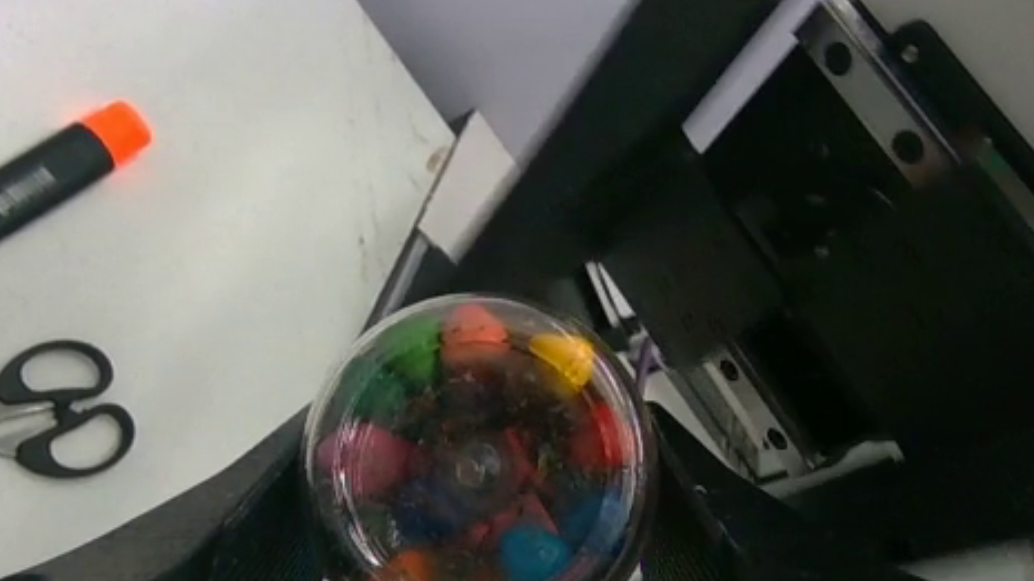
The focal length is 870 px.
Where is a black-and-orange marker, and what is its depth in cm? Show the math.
Pixel: (94, 145)
Edge pixels: (38, 143), (70, 196)
Apparent span = sqrt((70 - 38)^2 + (196 - 143)^2) = 62 px
Actual span: about 2.7 cm
Depth = focal length * actual span / apparent span = 870 * 2.7 / 62 = 37.9 cm
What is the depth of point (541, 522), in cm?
10.8
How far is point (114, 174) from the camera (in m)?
0.428
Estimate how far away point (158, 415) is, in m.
0.399
